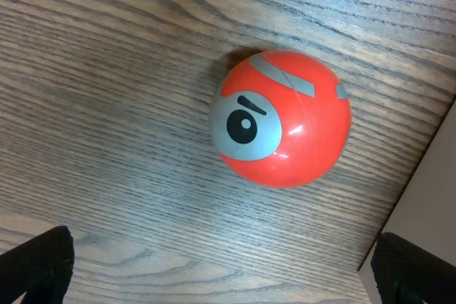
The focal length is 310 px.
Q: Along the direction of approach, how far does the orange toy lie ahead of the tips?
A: 29 millimeters
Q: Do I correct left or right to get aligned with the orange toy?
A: Right
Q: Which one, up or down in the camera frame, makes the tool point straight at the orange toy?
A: Up
